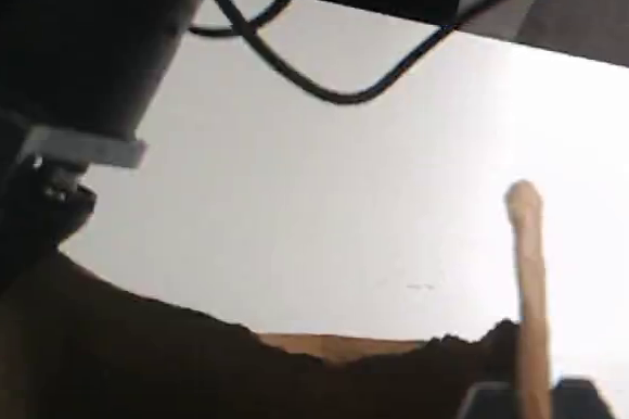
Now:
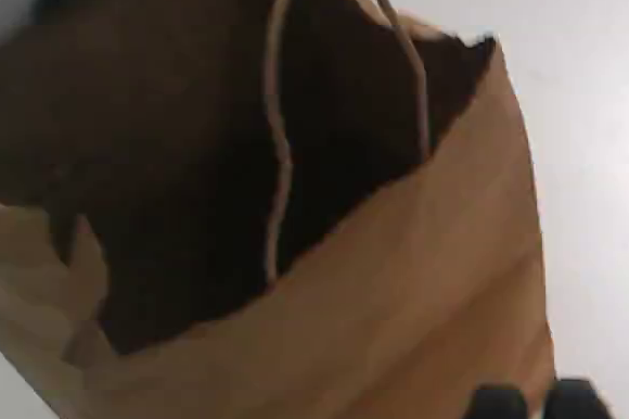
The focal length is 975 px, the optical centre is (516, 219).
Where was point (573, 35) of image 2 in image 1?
[441, 219]
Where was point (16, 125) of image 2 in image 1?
out of view
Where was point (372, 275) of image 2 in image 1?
out of view
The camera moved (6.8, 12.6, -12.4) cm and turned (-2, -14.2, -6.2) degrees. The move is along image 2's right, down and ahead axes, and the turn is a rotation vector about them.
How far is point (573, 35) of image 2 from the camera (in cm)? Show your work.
Same point in image 1: (441, 219)
Lens distortion: small
Without the rotation = (441, 219) rotated by (2, 14.2, 6.2) degrees = (686, 190)
Disparity in y = 190 - 35 = 155 px
Pixels from centre = 190 - 219 = -29 px
Depth = (focal length * move down - pixels from centre * move ahead) / disparity = (975 * 12.6 - (-29) * (-12.4)) / 155 = (12285 - 359.6) / 155 = 11925.4 / 155 = 76.9 cm
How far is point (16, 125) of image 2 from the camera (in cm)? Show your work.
Same point in image 1: out of view, so can't triangulate
Depth by eye: about 40.6 cm
